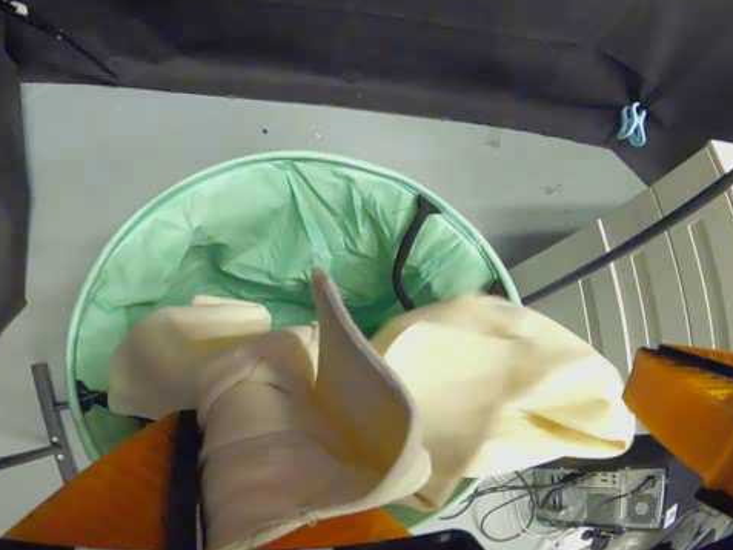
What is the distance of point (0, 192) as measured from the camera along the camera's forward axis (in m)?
0.671

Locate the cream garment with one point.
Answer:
(332, 397)

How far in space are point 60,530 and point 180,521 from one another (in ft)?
0.081

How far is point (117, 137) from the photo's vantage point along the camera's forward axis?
2.831ft

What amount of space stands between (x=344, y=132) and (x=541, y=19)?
513 millimetres

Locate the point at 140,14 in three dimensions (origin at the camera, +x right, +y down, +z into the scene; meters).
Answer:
(-0.361, -0.508, 0.665)

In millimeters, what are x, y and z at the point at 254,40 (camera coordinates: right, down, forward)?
(-183, -484, 788)

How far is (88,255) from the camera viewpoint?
0.804 metres

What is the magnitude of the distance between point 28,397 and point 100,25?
31.40 inches

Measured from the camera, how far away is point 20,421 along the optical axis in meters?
0.702

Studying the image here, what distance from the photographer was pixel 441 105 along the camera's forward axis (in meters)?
1.046

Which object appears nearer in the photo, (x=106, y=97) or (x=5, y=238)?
(x=5, y=238)

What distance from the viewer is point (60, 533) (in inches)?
2.78

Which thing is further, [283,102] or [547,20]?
[283,102]

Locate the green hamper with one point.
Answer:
(283, 237)

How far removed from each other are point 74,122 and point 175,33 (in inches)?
12.67

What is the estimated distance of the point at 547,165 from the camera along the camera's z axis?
1166 millimetres

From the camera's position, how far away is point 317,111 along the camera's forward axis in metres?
1.025

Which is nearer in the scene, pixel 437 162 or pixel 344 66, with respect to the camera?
pixel 344 66
